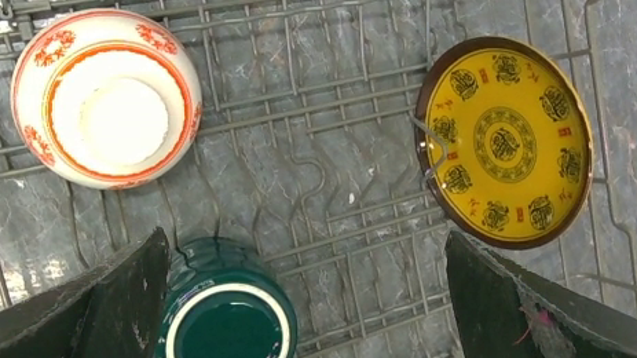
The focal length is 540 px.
**Which of the two, the gold-brown patterned plate seen at (506, 170) or the red-and-white bowl seen at (106, 105), is wider in reality?**
The gold-brown patterned plate

**In camera terms, the target is the gold-brown patterned plate seen at (506, 170): what left/right, up/down and forward/back move should the red-and-white bowl seen at (106, 105) make to get there? Report lengths in centimeters.**
Right 25.0 cm, down 3.4 cm and forward 9.7 cm

**left or right: which way does the gold-brown patterned plate seen at (506, 170) go to reach the dark green mug?**
Left

**The dark green mug is the goal: which vertical direction on screen gets the gold-brown patterned plate seen at (506, 170) there?**
Down

